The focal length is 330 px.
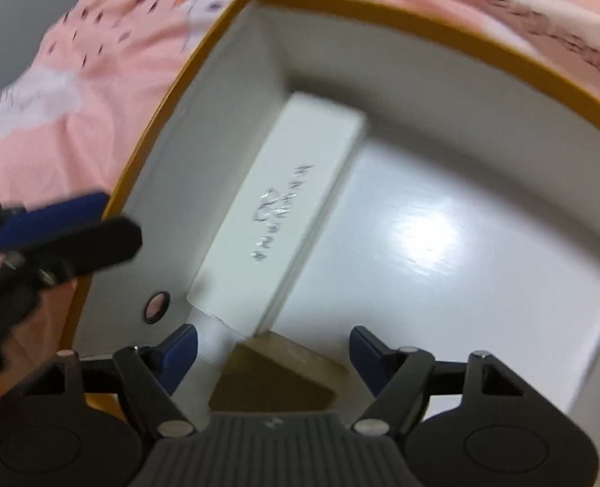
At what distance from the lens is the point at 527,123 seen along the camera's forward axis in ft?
0.424

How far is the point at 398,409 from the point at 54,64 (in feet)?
1.509

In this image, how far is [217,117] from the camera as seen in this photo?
0.168m

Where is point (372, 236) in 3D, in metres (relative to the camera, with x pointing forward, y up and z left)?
(0.215, 0.005, -0.047)

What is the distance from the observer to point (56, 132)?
0.209m

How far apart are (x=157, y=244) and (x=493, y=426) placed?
0.554ft

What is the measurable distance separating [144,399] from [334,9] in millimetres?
166

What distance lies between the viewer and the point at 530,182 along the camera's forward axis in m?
0.173

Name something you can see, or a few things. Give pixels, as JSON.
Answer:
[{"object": "small brown box", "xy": [280, 376]}]

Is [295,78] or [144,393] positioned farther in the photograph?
[295,78]

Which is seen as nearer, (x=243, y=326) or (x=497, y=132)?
(x=497, y=132)

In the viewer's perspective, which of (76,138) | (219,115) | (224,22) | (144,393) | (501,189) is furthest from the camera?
(76,138)

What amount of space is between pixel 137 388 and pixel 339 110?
191 mm

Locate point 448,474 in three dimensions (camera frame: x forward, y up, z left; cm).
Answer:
(4.1, -3.7, -2.5)

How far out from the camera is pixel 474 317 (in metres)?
0.192

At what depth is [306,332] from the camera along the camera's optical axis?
21.4 cm

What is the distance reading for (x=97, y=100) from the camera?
0.764 ft

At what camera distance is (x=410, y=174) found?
0.699ft
